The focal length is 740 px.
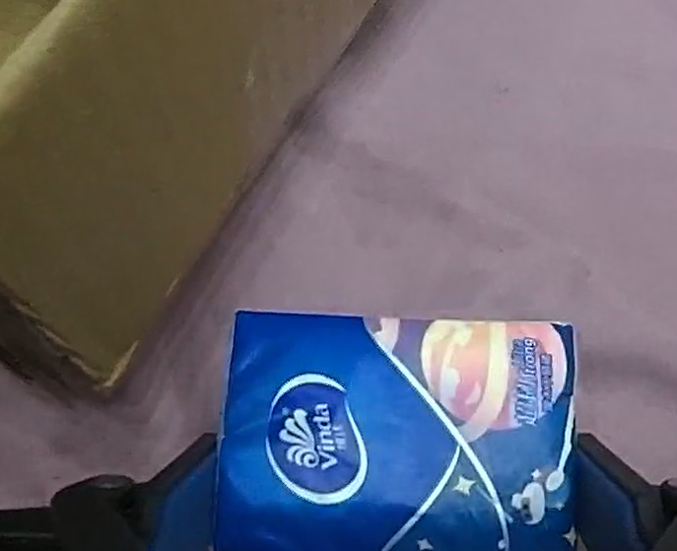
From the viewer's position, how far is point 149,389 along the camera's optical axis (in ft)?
0.54

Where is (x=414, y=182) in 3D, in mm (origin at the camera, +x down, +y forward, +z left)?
(-23, 184, -19)

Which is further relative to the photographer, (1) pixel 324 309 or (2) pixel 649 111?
(2) pixel 649 111

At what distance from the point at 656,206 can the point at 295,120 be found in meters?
0.10

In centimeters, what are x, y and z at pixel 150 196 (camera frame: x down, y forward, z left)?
(-1.4, 12.9, 3.4)

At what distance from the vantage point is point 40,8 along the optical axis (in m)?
0.21

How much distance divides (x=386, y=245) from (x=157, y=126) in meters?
0.07

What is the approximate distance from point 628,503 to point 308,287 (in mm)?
93

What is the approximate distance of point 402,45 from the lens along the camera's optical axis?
0.20 metres

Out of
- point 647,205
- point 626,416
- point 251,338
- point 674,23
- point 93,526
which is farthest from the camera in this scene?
point 674,23

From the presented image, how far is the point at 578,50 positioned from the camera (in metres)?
0.20

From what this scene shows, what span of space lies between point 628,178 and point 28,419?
0.536 feet

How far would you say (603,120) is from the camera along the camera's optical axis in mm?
191

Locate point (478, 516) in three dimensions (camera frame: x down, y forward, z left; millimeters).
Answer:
(42, 122, -24)

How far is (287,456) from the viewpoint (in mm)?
126

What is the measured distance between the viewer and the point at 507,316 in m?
0.17

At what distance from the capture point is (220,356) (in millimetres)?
167

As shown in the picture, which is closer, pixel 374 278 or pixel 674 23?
pixel 374 278

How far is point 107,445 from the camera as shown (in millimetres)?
159

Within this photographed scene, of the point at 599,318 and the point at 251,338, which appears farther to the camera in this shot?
the point at 599,318

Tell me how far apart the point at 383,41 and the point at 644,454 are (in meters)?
0.13

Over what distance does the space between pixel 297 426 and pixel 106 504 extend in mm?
42

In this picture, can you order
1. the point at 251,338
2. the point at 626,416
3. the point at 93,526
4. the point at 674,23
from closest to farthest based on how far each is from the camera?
the point at 93,526 → the point at 251,338 → the point at 626,416 → the point at 674,23
